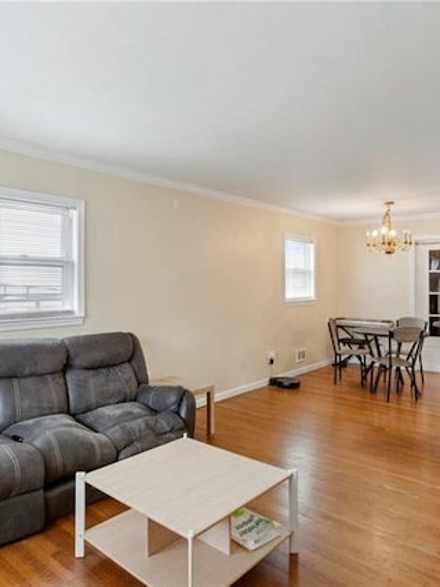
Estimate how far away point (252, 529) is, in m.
2.201
